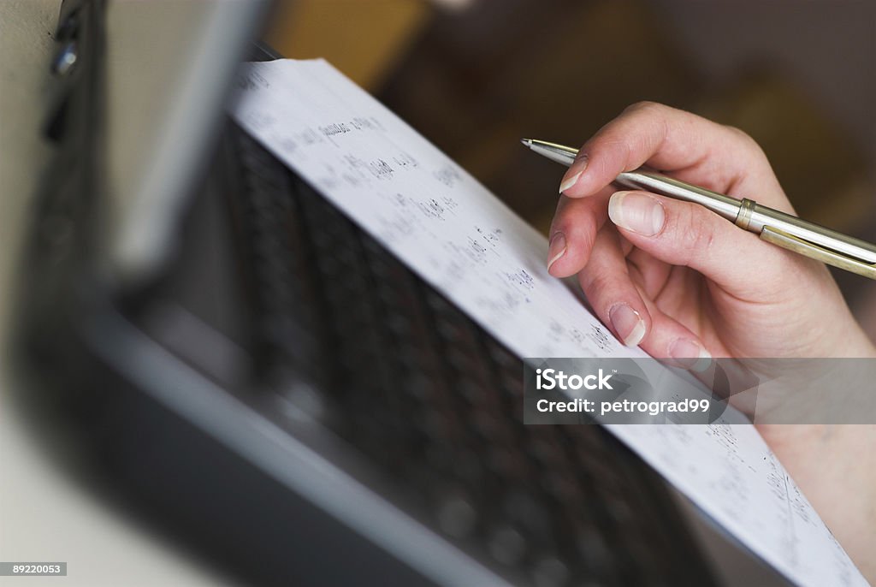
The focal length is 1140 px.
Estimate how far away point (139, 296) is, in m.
0.211
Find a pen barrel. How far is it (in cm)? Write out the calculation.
Location: (681, 191)
Edges: (621, 174), (758, 231)
Apparent size = √((758 - 621)² + (231 - 174)²) = 148 px
True size ≈ 4.9 cm
Distance = focal length · true size / apparent size = 1140 · 4.9 / 148 = 37.7 cm
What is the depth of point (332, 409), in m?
0.221
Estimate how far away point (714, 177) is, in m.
0.429
